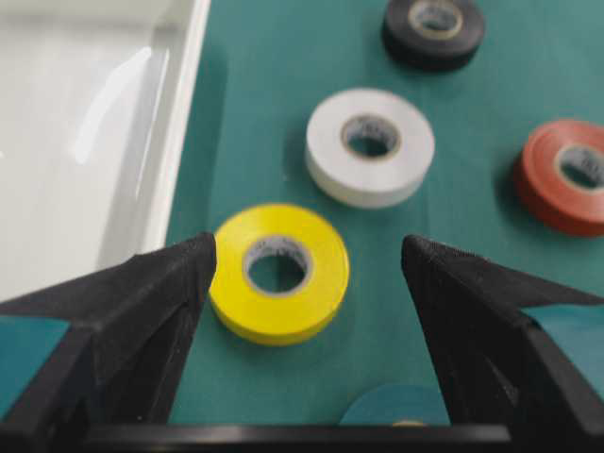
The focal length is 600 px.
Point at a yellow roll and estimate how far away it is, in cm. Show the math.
Location: (321, 274)
Endpoints: (273, 345), (287, 205)
Span in the image = √((287 − 273)² + (345 − 205)²) = 141 px
Actual span ≈ 7.5 cm
Distance from the camera = focal length × actual span ÷ span in the image = 600 × 7.5 ÷ 141 = 31.9 cm
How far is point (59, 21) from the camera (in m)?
0.410
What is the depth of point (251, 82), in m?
0.397
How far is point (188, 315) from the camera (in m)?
0.144
